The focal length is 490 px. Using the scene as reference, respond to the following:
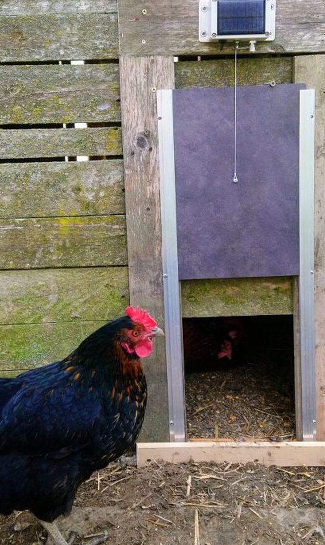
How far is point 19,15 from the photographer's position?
2303 millimetres

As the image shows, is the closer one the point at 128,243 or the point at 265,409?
the point at 128,243

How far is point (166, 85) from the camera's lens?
7.69ft

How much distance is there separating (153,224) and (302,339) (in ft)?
3.25

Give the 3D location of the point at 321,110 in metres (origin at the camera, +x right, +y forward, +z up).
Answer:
(0.79, 2.37, 0.81)

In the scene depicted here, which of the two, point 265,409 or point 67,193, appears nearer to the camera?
point 67,193

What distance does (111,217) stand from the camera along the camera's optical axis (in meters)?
2.51

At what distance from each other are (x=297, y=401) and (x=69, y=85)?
2047 mm

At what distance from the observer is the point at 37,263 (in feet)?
8.34

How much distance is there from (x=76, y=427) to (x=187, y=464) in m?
0.88

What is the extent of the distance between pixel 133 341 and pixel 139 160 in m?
0.92

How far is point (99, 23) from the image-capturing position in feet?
7.58

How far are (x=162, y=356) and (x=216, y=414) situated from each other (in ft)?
2.26

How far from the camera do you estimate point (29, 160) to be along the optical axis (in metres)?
2.46

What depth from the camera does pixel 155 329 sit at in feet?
6.78

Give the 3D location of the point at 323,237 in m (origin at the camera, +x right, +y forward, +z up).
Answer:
(0.83, 2.48, 0.18)

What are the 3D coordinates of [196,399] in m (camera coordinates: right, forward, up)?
(0.22, 3.21, -0.81)

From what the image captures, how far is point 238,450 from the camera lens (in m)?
2.65

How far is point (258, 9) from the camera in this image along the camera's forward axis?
2.20 m

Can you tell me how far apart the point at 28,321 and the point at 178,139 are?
1.24 meters
